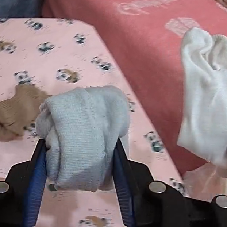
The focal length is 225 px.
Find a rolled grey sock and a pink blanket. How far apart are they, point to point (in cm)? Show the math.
Rolled grey sock: pixel (86, 126), depth ≈ 10.5 cm
Pink blanket: pixel (148, 13), depth ≈ 50.0 cm
Gap across the image ≈ 25.3 cm
Depth gap = 50.0 - 10.5 = 39.5 cm
Straight-line distance = √(gap across the image² + depth gap²) = √(25.3² + 39.5²) = 46.9 cm
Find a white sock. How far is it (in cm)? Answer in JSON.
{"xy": [217, 97], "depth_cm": 11.2}
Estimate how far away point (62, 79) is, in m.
0.352
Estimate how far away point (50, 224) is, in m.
0.212
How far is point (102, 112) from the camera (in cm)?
11.3
